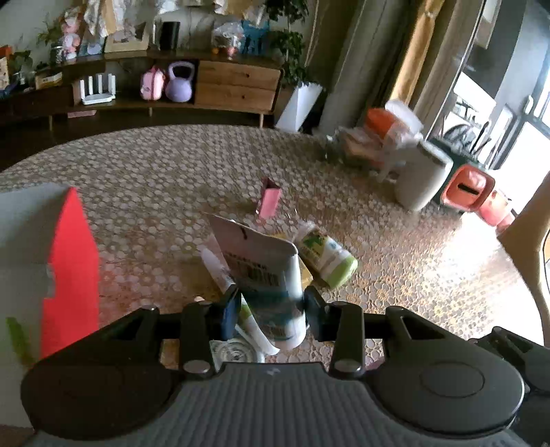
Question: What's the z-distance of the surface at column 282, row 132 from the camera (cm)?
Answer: Relative to the camera, the surface at column 282, row 132 sits at a depth of 60.5cm.

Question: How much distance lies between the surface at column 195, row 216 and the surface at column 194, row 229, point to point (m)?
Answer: The direct distance between the surface at column 195, row 216 and the surface at column 194, row 229 works out to 0.025m.

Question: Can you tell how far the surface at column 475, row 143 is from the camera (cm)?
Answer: From the lens, the surface at column 475, row 143 is about 157.0cm away.

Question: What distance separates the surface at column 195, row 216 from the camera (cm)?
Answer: The surface at column 195, row 216 is at a depth of 34.6cm.

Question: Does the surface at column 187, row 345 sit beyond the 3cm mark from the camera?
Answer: Yep.

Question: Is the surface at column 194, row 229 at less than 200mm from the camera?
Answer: Nope.

